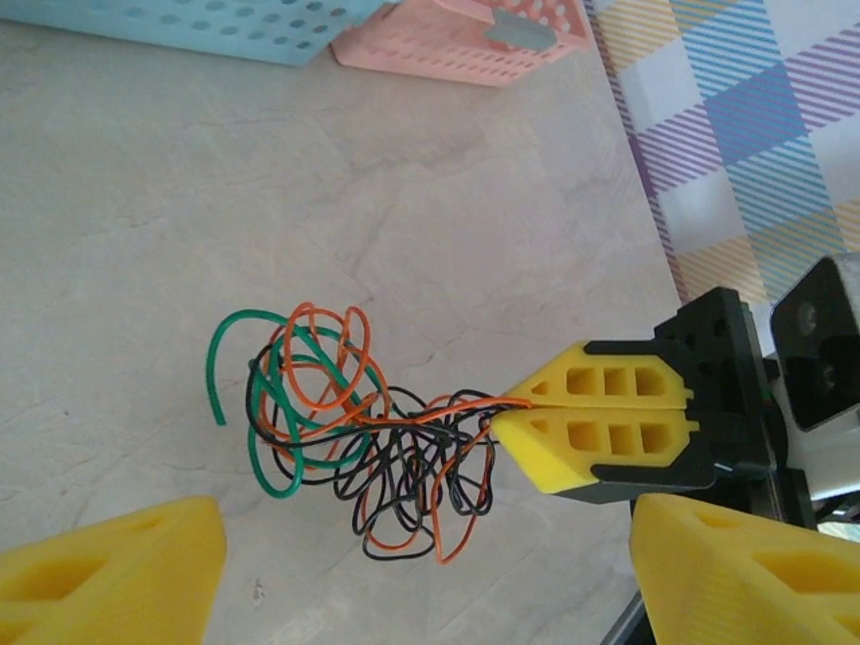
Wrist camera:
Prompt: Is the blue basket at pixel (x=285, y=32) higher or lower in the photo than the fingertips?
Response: Higher

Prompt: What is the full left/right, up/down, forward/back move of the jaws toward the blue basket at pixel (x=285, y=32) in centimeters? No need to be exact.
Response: Left by 7 cm, up by 9 cm and forward by 23 cm

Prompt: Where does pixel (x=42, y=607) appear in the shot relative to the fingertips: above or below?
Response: Below

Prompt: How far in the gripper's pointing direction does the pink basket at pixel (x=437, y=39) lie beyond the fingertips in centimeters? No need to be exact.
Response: About 30 cm

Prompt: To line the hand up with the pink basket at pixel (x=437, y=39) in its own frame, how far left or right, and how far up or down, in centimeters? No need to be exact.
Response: Right by 1 cm and up by 9 cm

